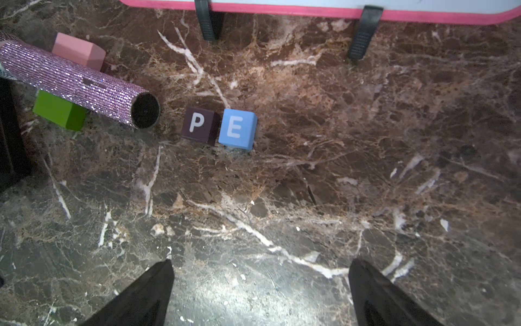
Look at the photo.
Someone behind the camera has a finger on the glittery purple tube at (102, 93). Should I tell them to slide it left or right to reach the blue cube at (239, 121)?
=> right
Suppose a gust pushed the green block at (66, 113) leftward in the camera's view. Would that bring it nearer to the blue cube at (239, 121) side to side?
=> no
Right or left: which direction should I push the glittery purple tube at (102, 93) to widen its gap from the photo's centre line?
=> left
